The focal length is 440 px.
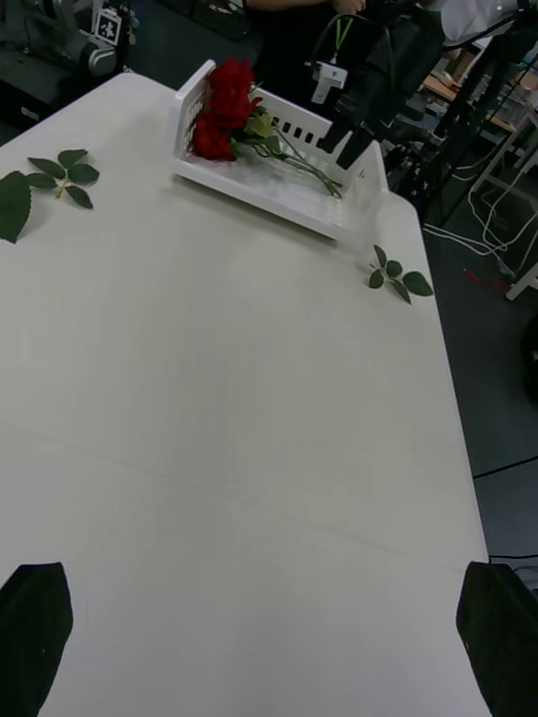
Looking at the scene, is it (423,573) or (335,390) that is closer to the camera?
(423,573)

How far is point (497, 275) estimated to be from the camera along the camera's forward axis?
9.585 feet

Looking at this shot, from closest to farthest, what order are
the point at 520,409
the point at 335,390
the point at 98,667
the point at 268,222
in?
the point at 98,667, the point at 335,390, the point at 268,222, the point at 520,409

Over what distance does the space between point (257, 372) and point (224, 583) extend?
233mm

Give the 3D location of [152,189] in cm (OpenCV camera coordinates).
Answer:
(-17.8, -26.5, 68.7)

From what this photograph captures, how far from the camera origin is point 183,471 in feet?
1.325

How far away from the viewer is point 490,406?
198.7 cm

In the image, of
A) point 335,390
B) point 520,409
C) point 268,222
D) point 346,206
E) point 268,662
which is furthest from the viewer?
point 520,409

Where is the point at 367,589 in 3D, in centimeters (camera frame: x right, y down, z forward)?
(9.1, 21.0, 39.6)

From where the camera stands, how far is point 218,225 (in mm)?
685

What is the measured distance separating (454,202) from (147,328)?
3.572m

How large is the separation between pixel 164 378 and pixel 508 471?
1780mm

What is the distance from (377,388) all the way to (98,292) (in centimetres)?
36.6

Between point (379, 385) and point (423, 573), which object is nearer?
point (423, 573)

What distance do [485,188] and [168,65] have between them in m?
2.802

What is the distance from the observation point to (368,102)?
627 millimetres

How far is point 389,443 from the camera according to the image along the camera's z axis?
522mm

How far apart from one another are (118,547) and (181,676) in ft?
0.332

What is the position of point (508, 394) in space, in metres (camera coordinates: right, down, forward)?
(1.153, 0.173, 2.084)

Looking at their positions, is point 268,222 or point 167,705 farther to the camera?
point 268,222

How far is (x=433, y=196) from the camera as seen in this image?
3.845 feet

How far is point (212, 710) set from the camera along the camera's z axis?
0.981ft

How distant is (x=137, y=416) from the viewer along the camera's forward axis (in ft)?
1.386
